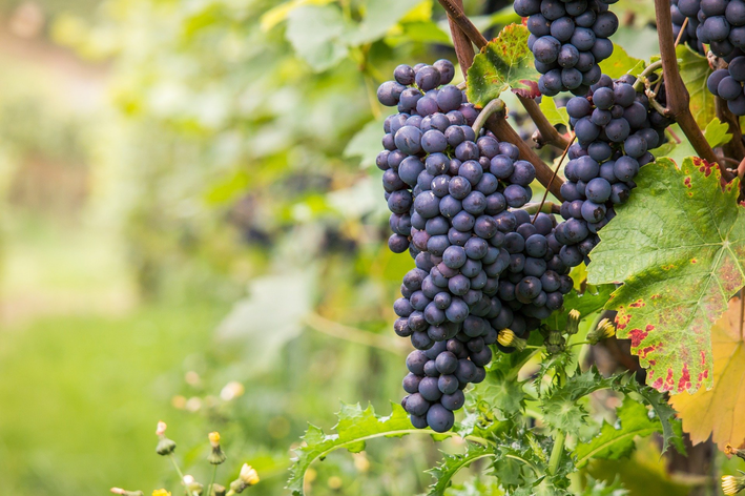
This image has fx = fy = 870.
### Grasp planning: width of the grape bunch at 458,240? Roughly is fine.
9 cm

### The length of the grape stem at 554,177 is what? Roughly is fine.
5 cm

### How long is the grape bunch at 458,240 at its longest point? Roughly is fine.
19 cm

